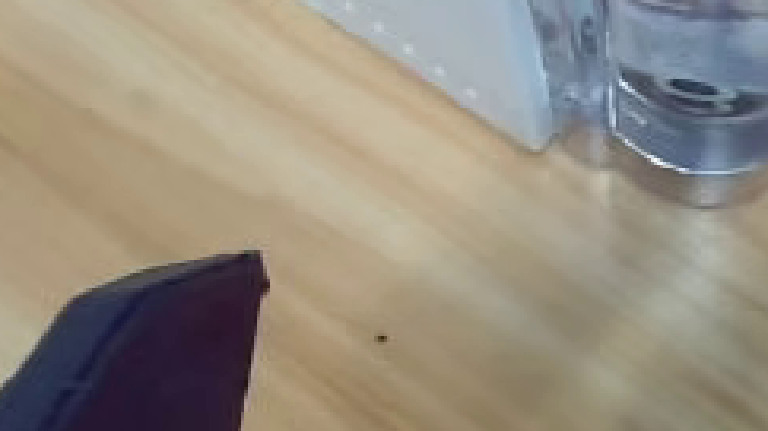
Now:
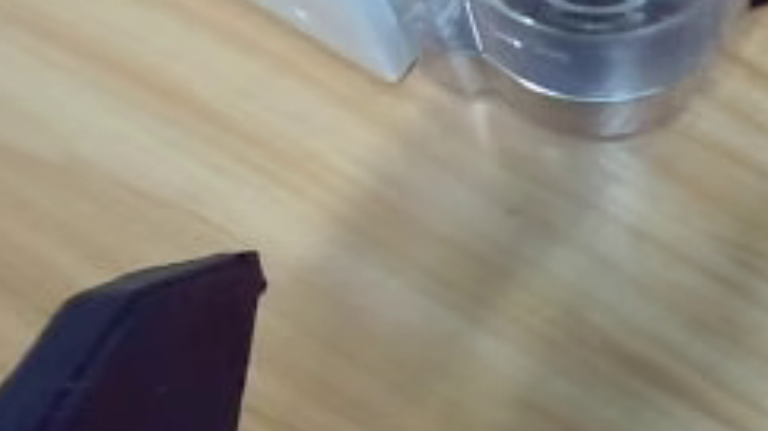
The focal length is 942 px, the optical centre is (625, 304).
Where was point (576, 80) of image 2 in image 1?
[684, 155]
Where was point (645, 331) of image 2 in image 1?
[729, 369]
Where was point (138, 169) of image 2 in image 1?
[322, 208]
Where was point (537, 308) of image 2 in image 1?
[639, 344]
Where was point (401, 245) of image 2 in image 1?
[530, 284]
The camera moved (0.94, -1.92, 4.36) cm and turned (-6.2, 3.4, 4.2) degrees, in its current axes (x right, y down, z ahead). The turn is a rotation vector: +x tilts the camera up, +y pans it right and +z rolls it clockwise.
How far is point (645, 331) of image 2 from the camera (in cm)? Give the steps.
Same point in image 1: (729, 369)
Lens distortion: small
With the camera's turn undone = (729, 369) rotated by (6.2, -3.4, -4.2) degrees = (673, 261)
Disparity in y = 261 − 331 = -70 px
Pixels from centre = 261 − 304 = -43 px
Depth = (focal length × move down − pixels from centre × move ahead) / disparity = (942 × (-1.92) − (-43) × 4.36) / (-70) = (-1808.64 − (-187.48)) / (-70) = -1621.16 / (-70) = 23.2 cm
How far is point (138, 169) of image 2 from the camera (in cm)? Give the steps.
Same point in image 1: (322, 208)
Lens distortion: small
With the camera's turn undone = (322, 208) rotated by (6.2, -3.4, -4.2) degrees = (243, 126)
Disparity in x = 243 − 138 = 105 px
Pixels from centre = 243 − 625 = -382 px
Depth = (focal length × move right − pixels from centre × move ahead) / disparity = (942 × 0.94 − (-382) × 4.36) / 105 = (885.48 − (-1665.52)) / 105 = 2551 / 105 = 24.3 cm
